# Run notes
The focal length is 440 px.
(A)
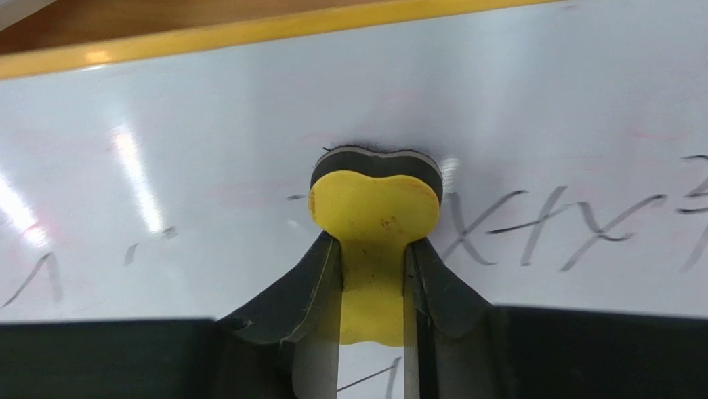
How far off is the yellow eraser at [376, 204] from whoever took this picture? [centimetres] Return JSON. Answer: {"value_cm": 11.9}
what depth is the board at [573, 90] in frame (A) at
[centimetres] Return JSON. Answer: {"value_cm": 12.3}
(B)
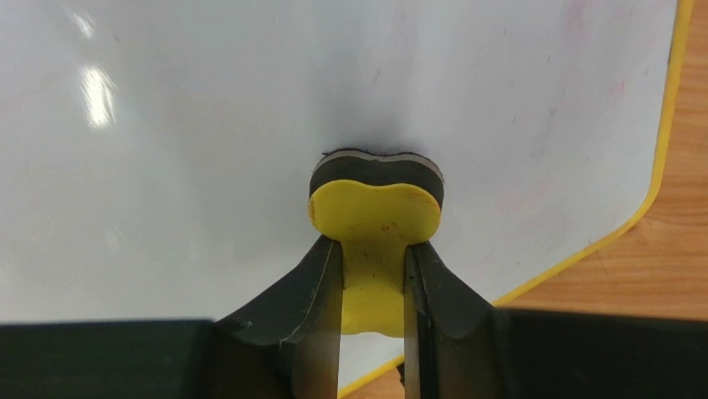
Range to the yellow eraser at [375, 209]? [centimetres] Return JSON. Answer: {"value_cm": 11.9}
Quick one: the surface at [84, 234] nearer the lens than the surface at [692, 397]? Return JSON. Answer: {"value": false}
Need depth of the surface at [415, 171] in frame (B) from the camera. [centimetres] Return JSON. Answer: {"value_cm": 11.8}
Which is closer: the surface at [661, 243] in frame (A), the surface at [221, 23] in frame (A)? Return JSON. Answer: {"value": "surface at [661, 243] in frame (A)"}
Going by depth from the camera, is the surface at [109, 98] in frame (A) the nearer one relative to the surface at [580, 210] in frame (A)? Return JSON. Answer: {"value": true}
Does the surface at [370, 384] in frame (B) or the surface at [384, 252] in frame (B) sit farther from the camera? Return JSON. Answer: {"value": "surface at [370, 384] in frame (B)"}
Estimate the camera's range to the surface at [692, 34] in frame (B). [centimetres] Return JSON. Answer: {"value_cm": 23.5}
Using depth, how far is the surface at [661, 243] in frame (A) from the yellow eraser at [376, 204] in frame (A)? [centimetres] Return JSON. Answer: {"value_cm": 11.5}
